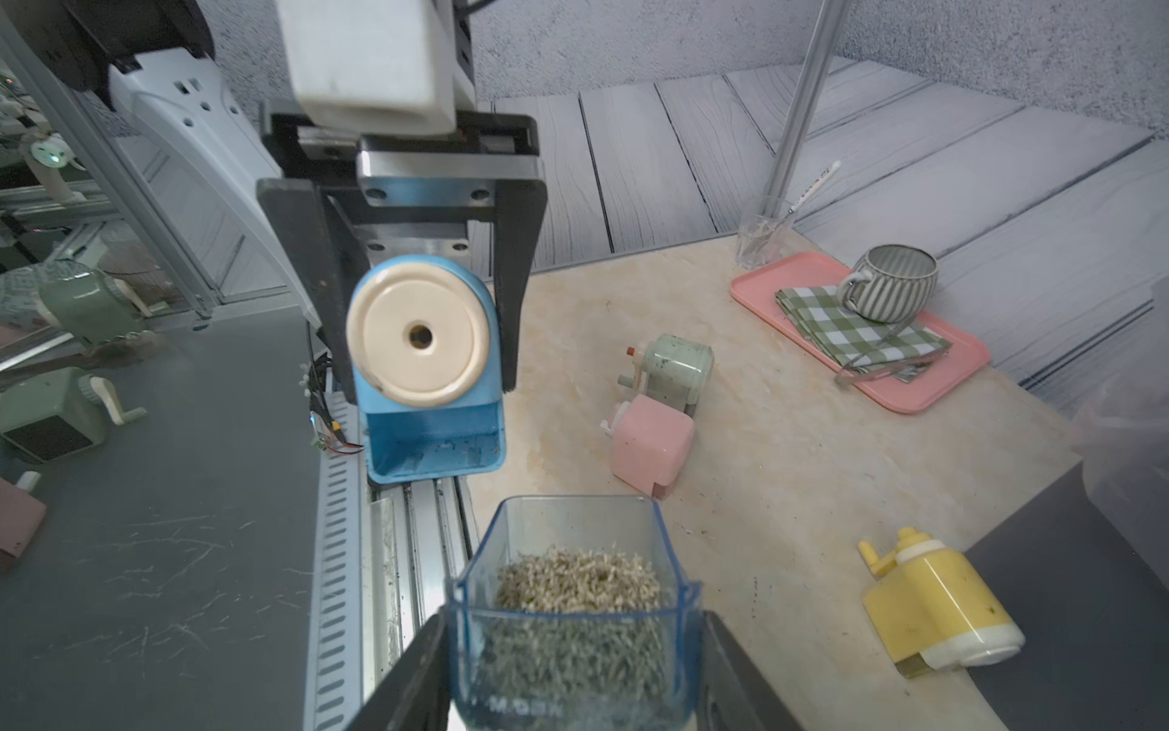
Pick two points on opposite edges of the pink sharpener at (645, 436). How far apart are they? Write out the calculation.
True size: about 8.0 cm
Edge pixels: (625, 481), (660, 403)
Size in pixels = sqrt((660 - 625)^2 + (481 - 403)^2) = 85 px
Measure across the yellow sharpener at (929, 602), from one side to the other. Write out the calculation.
True size: about 8.2 cm
Edge pixels: (876, 630), (980, 576)
Size in pixels = sqrt((980 - 876)^2 + (630 - 576)^2) = 117 px
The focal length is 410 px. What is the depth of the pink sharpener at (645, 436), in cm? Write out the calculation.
Distance from the camera = focal length * true size / size in pixels = 410 * 8.0 / 85 = 38.6 cm
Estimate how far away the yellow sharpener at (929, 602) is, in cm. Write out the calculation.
Distance from the camera = focal length * true size / size in pixels = 410 * 8.2 / 117 = 28.7 cm
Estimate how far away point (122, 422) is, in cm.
45.1
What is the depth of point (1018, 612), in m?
0.274
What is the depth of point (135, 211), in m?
0.499
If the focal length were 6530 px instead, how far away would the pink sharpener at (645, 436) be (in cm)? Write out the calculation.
Distance from the camera = focal length * true size / size in pixels = 6530 * 8.0 / 85 = 614.6 cm
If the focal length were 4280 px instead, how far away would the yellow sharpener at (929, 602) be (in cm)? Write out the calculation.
Distance from the camera = focal length * true size / size in pixels = 4280 * 8.2 / 117 = 300.0 cm
